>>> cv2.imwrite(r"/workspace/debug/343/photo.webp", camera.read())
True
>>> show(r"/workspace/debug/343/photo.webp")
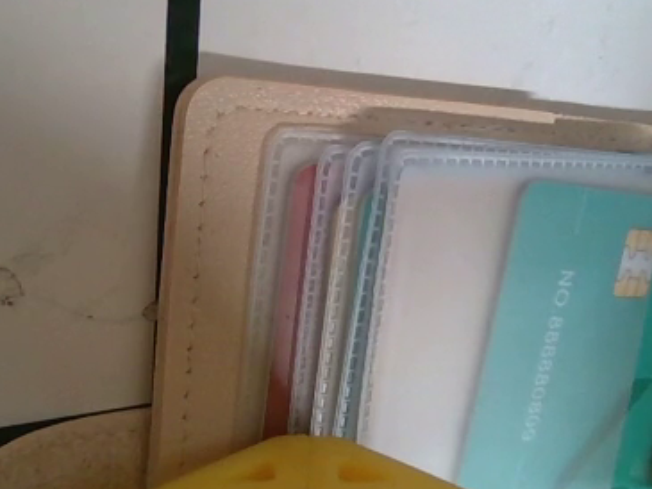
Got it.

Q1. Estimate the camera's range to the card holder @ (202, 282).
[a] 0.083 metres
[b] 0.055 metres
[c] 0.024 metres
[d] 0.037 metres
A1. [a]

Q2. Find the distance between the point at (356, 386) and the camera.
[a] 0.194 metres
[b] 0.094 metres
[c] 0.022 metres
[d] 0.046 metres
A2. [b]

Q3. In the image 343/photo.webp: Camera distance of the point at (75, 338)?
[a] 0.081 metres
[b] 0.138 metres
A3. [a]

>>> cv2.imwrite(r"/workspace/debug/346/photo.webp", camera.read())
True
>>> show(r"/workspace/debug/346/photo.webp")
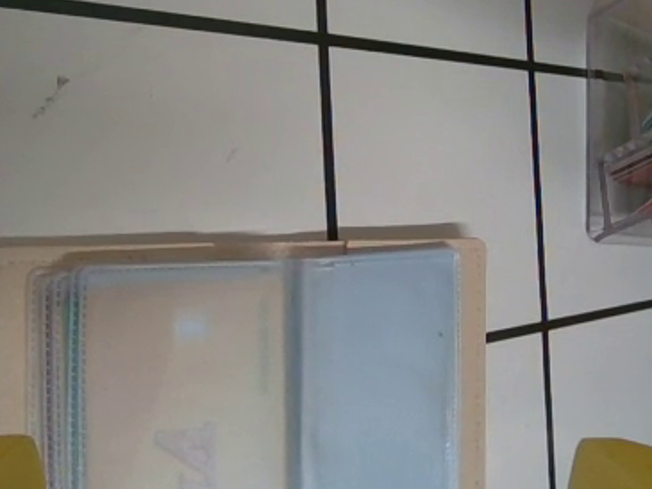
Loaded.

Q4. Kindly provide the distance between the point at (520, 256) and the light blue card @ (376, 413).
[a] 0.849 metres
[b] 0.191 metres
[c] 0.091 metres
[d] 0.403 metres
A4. [c]

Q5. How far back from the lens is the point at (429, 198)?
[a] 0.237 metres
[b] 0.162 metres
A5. [a]

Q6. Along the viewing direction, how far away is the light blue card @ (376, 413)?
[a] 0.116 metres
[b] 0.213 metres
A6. [b]

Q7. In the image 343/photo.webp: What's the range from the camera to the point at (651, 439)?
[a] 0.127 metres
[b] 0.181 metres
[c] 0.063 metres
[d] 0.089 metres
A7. [a]

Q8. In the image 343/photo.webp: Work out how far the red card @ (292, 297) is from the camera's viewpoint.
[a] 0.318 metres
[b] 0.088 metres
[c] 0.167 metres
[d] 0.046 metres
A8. [b]

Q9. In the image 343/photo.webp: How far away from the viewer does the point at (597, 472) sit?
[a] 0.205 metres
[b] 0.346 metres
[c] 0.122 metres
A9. [c]

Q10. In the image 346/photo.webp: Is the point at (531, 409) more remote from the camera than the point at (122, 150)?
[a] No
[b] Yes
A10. [b]

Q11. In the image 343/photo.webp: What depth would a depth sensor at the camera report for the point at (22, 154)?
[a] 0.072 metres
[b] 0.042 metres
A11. [a]

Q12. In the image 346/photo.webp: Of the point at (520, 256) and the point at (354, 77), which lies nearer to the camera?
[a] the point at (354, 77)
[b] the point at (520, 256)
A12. [a]

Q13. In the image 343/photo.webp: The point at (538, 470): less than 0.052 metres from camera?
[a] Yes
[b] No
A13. [b]

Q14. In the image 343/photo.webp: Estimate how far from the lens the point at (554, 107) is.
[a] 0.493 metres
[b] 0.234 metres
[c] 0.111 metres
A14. [c]

